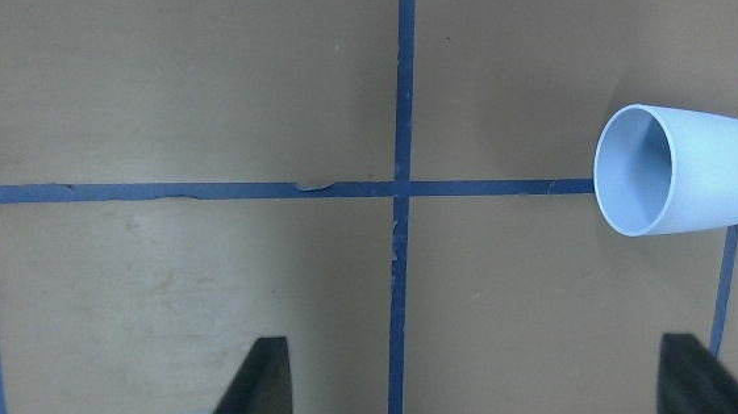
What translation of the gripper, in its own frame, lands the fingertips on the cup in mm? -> 119 right, then 19 up, then 186 forward
